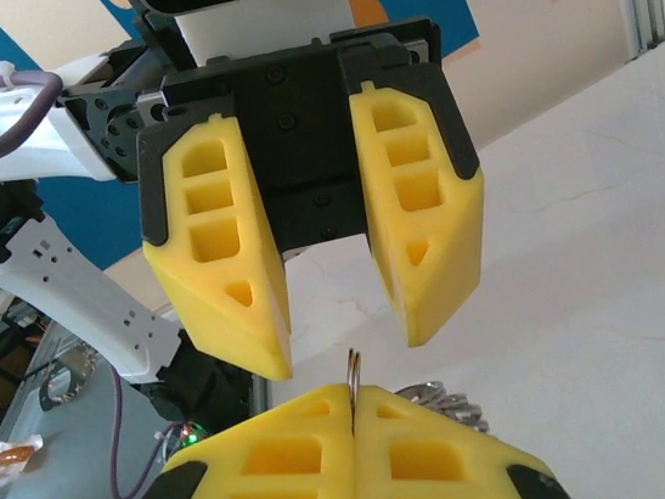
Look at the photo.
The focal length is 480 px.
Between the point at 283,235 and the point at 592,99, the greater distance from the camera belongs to the point at 592,99.
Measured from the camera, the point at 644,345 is 16.0 inches away.
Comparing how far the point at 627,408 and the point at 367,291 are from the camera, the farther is the point at 367,291.
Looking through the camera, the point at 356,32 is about 5.6 inches away.
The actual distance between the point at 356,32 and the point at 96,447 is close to 30.2 inches.
